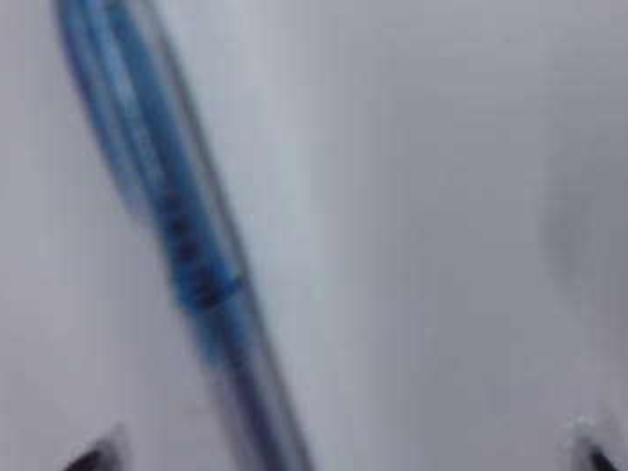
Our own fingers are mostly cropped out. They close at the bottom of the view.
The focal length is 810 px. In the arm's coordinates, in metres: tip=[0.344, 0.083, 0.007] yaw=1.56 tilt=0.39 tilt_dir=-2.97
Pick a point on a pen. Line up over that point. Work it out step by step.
Pen: pixel (173, 232)
Going straight down, the gripper lands at: (382, 297)
Gap right in the image: about -0.035 m
Gap up in the image: about 0.014 m
Image right, in the arm's axes = (cos(yaw), sin(yaw)) = (cos(1.56), sin(1.56)) = (0.011, 1.000)
Image up, in the arm's axes = (-sin(yaw), cos(yaw)) = (-1.000, 0.011)
Move = gap right * image right + gap up * image up = -0.035 * (0.011, 1.000) + 0.014 * (-1.000, 0.011) = (-0.014, -0.035) m
New position = tip + move = (0.344, 0.083) + (-0.014, -0.035) = (0.330, 0.048) m
Length of the move = sqrt((-0.014)^2 + (-0.035)^2) = 0.038 m
Already lined up (within 0.02 m)? 0.038 >= 0.02, so no
